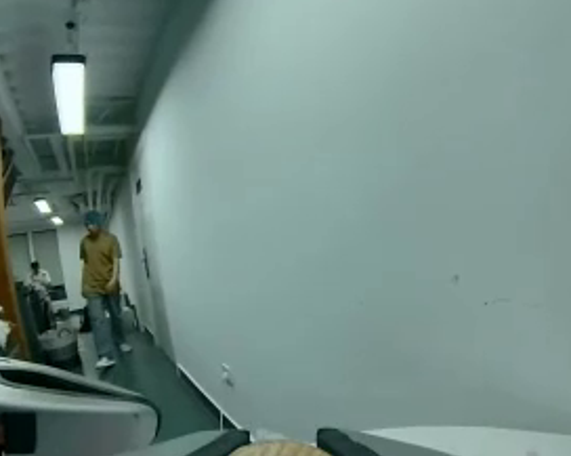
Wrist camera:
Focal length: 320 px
[INFO] further back: point <89, 156> or point <227, 211>: Point <89, 156>.
[INFO] point <527, 383> distance to camera: 0.397 metres.
[INFO] depth reading for point <559, 274>: 0.372 metres.
[INFO] distance from camera to point <263, 22>: 0.981 metres.
[INFO] 3D distance between point <527, 383> and point <227, 211>: 1.170 metres.
[INFO] point <467, 372> observed depth: 0.491 metres.
